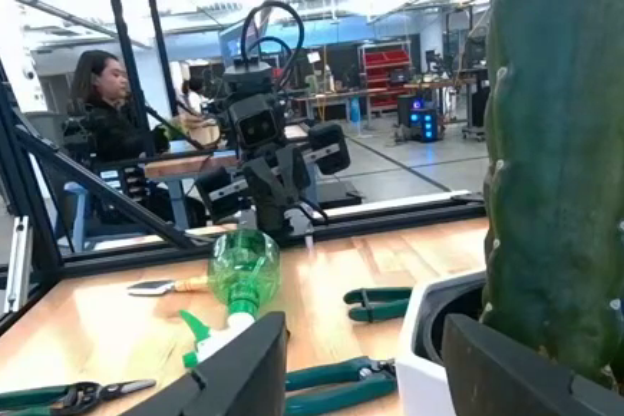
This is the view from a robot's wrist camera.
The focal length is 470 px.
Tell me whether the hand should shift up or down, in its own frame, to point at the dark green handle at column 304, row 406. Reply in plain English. To aim directly at the dark green handle at column 304, row 406, the end effector must shift, in its own frame, down.
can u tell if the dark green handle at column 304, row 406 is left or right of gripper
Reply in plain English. For alignment with the dark green handle at column 304, row 406, the direction of travel is left.
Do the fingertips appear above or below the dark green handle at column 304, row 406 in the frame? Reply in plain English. In the frame, the fingertips are above the dark green handle at column 304, row 406.
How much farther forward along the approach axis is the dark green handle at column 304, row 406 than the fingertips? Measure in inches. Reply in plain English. Counting only the direction the gripper points, the dark green handle at column 304, row 406 is ahead of the jaw tips by 8.0 in.
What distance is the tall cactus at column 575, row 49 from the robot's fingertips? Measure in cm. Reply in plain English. From the fingertips, the distance to the tall cactus at column 575, row 49 comes to 11.4 cm.
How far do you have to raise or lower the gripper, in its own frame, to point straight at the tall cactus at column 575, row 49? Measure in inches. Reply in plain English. In the gripper frame, the vertical correction needed to align with the tall cactus at column 575, row 49 is 2.6 in up.
